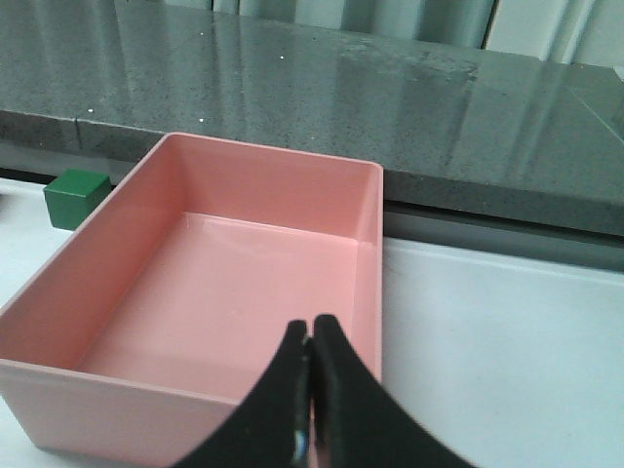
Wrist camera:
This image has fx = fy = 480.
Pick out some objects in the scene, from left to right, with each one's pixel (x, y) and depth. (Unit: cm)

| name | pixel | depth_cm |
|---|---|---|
| green block | [71, 197] | 51.0 |
| pink plastic bin | [161, 312] | 44.4 |

